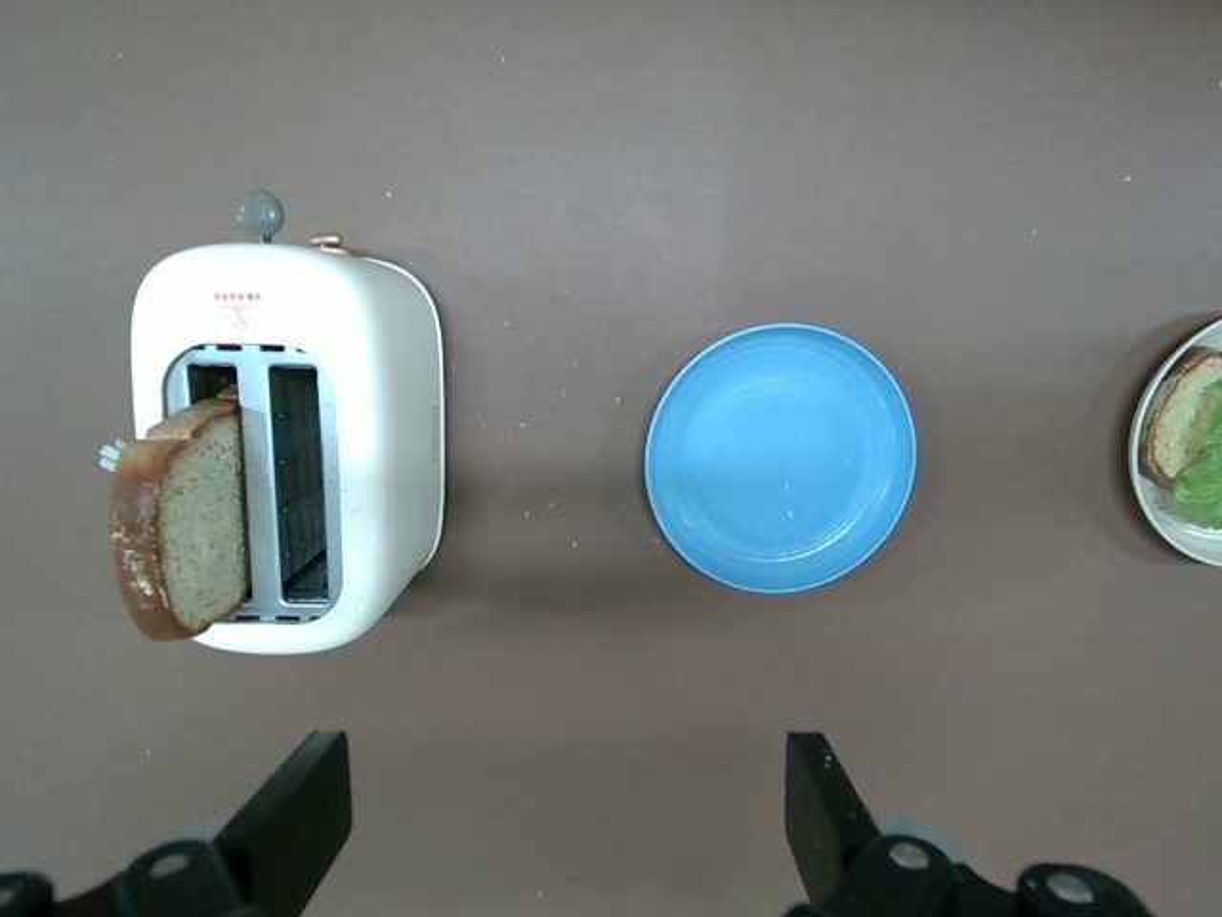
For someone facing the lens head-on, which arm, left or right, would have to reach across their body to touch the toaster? Left
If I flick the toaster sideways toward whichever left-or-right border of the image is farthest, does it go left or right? Right
